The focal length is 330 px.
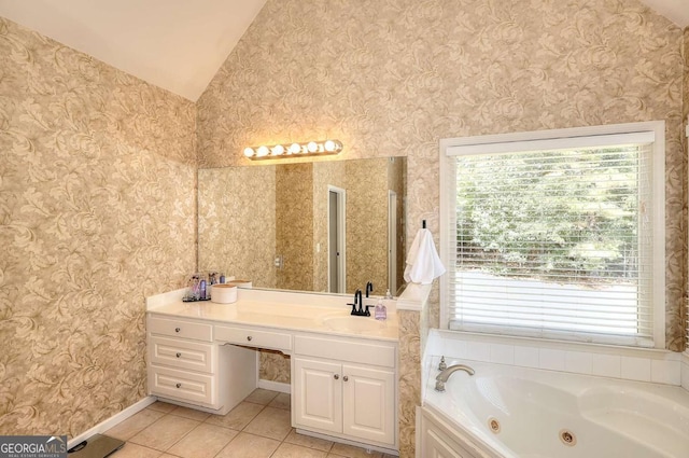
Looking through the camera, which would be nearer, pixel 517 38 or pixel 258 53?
pixel 517 38

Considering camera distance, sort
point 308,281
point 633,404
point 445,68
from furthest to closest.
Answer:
point 308,281 → point 445,68 → point 633,404

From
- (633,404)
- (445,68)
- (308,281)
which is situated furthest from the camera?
(308,281)

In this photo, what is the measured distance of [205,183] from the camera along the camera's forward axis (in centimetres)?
313

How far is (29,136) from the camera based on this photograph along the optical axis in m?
1.92

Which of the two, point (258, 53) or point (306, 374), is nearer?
point (306, 374)

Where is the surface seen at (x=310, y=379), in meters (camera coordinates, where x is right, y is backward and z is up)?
(-0.22, -2.20, -1.00)

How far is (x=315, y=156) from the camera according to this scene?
2719 millimetres

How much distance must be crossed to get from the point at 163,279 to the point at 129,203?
2.28 ft

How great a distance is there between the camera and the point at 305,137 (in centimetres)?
274

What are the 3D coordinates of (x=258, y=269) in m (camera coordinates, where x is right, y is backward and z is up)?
(-0.76, -2.96, -0.36)

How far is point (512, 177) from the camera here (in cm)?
225

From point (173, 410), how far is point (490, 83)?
3.40 meters

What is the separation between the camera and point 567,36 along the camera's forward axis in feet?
6.86

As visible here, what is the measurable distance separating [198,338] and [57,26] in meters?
2.19

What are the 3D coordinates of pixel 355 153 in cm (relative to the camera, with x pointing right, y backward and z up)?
(9, -259, 59)

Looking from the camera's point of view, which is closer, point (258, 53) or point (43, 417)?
point (43, 417)

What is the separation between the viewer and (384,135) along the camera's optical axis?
2.50 metres

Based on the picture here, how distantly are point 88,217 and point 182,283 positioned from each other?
991mm

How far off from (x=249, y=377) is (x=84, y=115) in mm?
2331

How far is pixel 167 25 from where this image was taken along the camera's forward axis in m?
2.39

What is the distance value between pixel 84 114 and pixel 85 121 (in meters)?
0.04

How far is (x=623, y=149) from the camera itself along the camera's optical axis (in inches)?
80.2
